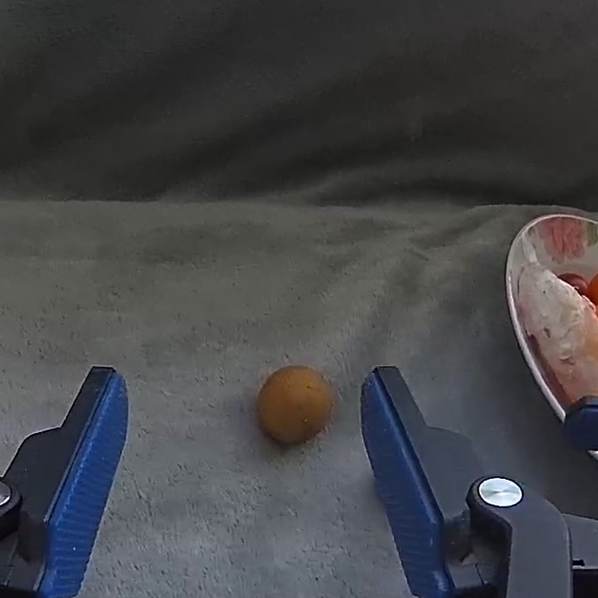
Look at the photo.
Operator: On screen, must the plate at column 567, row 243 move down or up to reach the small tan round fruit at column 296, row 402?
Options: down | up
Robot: down
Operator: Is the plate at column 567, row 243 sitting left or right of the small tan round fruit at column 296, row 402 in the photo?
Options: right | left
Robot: right
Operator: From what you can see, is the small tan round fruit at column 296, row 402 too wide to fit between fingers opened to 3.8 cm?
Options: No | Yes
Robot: No
